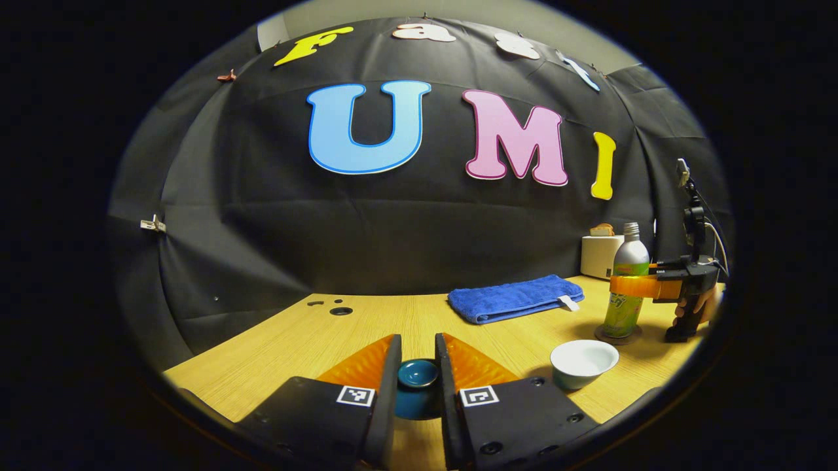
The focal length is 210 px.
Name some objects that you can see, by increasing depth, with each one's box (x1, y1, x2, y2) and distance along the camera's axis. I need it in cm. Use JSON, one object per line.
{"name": "blue towel", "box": [448, 275, 584, 324], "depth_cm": 40.2}
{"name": "blue letter U", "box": [307, 80, 431, 174], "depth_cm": 42.7}
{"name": "pink letter M", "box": [463, 90, 568, 186], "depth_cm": 45.5}

